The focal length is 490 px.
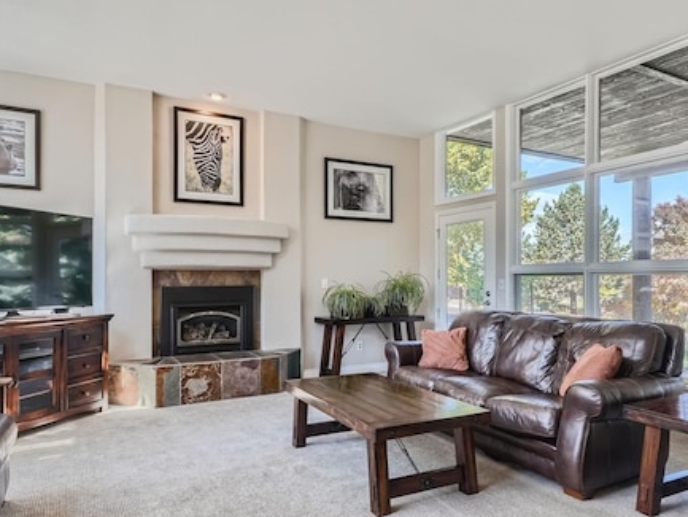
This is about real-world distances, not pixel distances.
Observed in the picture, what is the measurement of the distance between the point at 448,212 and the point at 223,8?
3618 millimetres

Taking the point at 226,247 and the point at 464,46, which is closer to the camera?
the point at 464,46

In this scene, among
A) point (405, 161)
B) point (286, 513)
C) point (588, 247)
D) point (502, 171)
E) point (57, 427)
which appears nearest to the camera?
point (286, 513)

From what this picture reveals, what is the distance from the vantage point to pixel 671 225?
395cm

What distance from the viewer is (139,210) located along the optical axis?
15.6ft

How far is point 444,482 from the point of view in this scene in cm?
248

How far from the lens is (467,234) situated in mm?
5840

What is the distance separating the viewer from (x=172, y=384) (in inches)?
171

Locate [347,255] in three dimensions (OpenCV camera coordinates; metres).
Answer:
(0.04, -0.03, 6.03)

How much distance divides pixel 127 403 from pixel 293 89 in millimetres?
3317

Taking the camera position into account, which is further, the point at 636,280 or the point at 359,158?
the point at 359,158

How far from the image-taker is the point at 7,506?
235 cm

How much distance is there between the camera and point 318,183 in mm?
5870

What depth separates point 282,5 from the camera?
3.30m

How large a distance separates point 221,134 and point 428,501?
13.8 feet

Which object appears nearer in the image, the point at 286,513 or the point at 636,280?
the point at 286,513

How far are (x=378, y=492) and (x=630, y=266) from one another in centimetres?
312

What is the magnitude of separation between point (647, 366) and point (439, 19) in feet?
8.60

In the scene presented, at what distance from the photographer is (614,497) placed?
248cm

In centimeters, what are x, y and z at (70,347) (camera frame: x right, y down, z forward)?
(-219, 72, 386)

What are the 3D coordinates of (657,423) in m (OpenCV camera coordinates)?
(1.44, 0.76, 2.23)

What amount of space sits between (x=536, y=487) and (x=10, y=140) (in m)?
4.83

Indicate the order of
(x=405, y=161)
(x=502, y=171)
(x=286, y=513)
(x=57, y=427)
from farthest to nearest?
(x=405, y=161) > (x=502, y=171) > (x=57, y=427) > (x=286, y=513)
